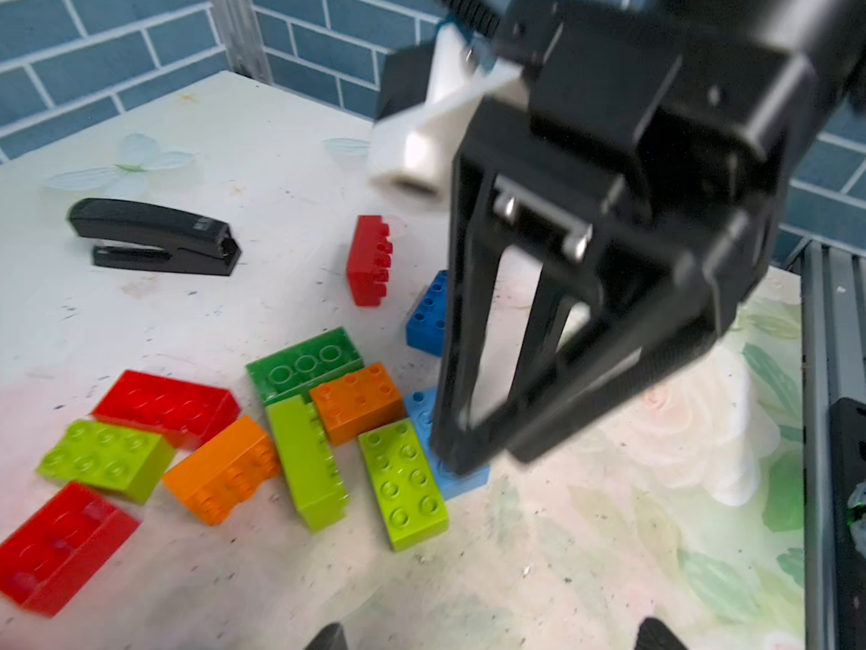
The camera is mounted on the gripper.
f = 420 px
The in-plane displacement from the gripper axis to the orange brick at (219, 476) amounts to 13.7 cm to the left and 4.6 cm down.
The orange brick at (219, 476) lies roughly 18.1 cm from the fingertips.
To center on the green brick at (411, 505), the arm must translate left.
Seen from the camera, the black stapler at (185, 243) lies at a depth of 30.8 cm.
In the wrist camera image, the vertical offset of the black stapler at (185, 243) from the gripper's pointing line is 3.6 cm up.
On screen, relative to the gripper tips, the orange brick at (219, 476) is higher.
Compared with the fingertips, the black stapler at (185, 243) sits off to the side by 22.3 cm to the left.
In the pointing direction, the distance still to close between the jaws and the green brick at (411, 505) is 11.1 cm.
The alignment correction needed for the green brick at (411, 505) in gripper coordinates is 4.3 cm to the left and 6.6 cm down.
